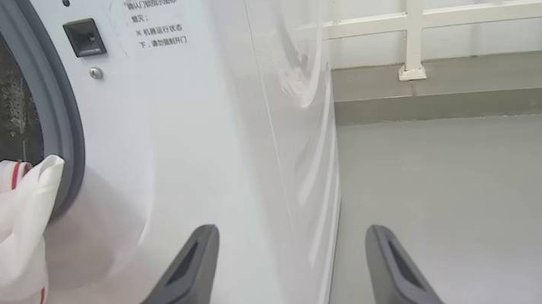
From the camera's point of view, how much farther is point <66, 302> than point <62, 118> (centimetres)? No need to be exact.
12 centimeters
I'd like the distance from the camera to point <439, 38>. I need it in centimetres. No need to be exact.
123 centimeters
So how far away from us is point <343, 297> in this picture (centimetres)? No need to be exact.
60 centimeters
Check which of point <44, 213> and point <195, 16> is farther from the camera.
Point <44, 213>
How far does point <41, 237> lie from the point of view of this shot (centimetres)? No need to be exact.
29 centimeters
